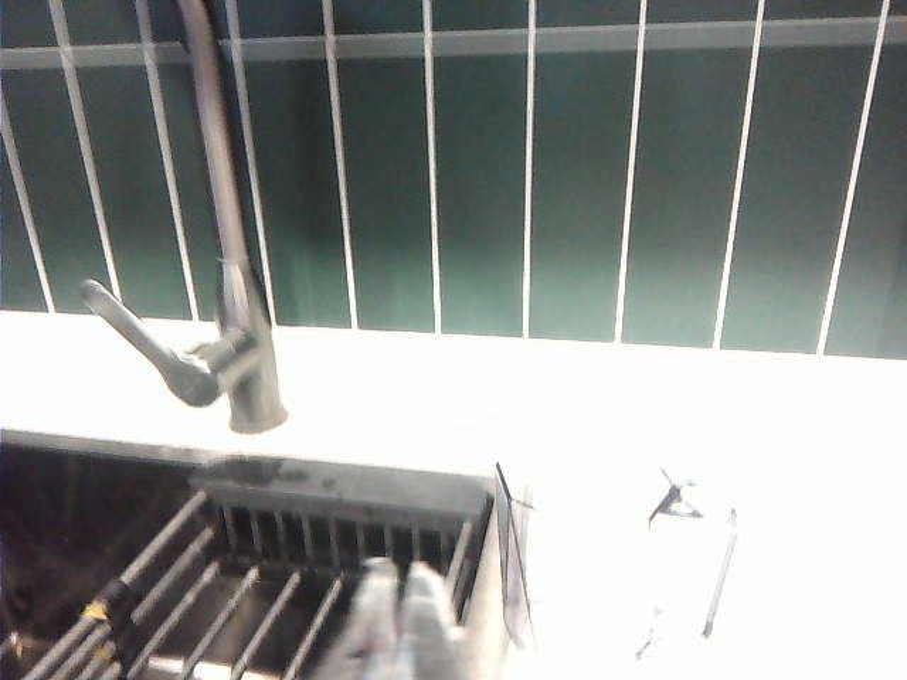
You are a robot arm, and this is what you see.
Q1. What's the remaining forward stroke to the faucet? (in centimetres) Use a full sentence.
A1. The fingertips would draw level with the faucet after a forward move of 32.7 cm.

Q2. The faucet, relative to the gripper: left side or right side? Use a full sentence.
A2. The side of the gripper that the faucet is on is the left.

